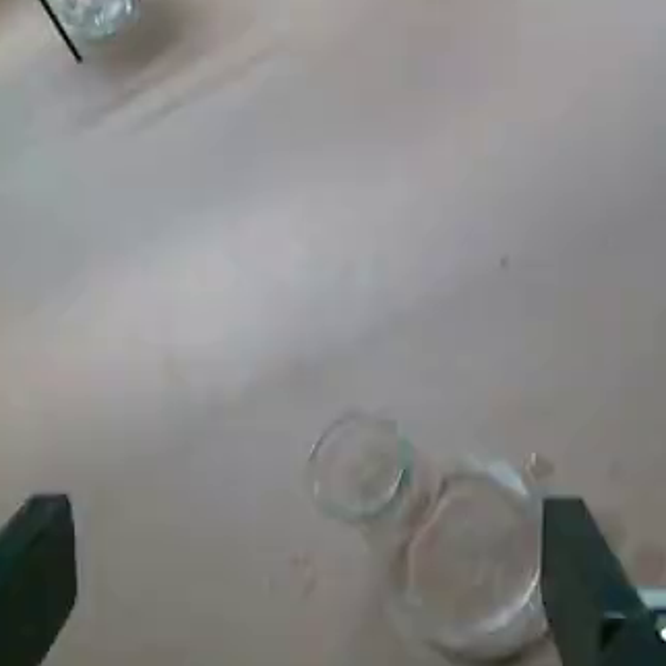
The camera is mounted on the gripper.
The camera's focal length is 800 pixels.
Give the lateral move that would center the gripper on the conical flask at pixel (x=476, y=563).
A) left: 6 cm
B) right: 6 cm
B) right: 6 cm
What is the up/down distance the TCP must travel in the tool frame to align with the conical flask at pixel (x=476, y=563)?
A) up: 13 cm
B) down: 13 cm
B) down: 13 cm
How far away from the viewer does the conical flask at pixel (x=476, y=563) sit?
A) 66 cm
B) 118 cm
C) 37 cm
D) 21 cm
C) 37 cm
